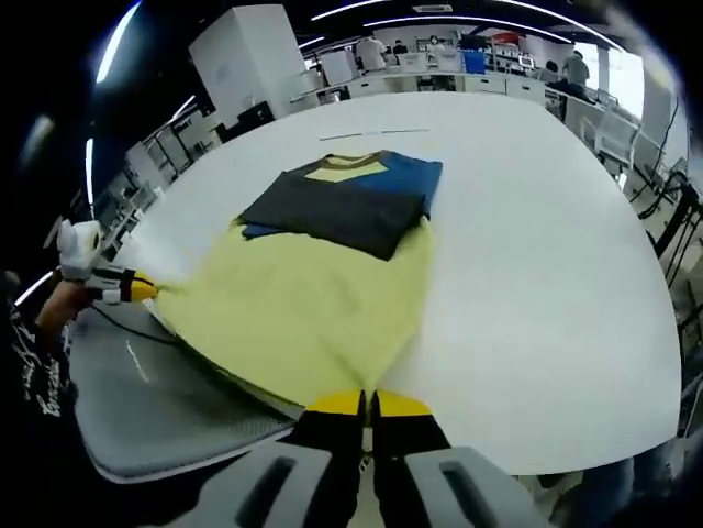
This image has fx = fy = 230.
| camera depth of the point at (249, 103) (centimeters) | 197.4 |
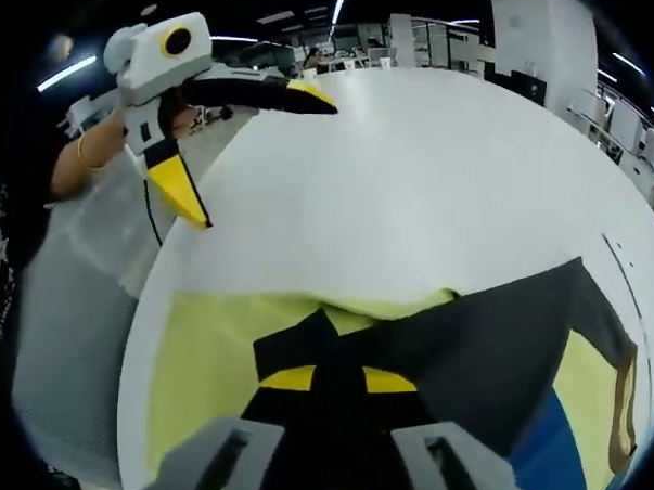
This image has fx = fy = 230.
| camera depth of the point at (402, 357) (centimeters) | 10.7 |
